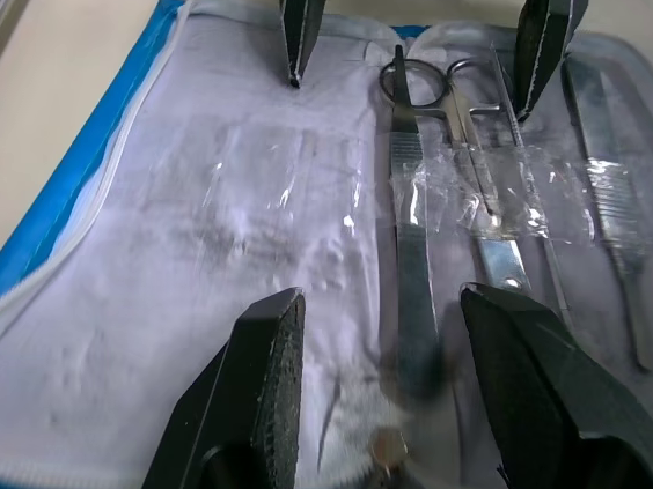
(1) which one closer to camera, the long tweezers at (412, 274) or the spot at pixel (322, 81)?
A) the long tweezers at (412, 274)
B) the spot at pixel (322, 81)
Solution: A) the long tweezers at (412, 274)
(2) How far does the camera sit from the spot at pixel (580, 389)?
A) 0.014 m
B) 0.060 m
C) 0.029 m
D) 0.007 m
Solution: B) 0.060 m
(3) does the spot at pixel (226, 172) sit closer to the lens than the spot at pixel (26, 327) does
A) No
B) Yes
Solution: A) No
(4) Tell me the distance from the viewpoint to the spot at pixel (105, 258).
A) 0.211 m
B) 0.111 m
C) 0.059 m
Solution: B) 0.111 m
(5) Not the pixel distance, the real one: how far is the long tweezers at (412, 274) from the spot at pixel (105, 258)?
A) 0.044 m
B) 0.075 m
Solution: B) 0.075 m
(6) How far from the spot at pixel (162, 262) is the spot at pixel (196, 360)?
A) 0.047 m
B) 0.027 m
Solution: B) 0.027 m
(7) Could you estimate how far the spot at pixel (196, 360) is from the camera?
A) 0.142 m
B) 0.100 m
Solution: B) 0.100 m
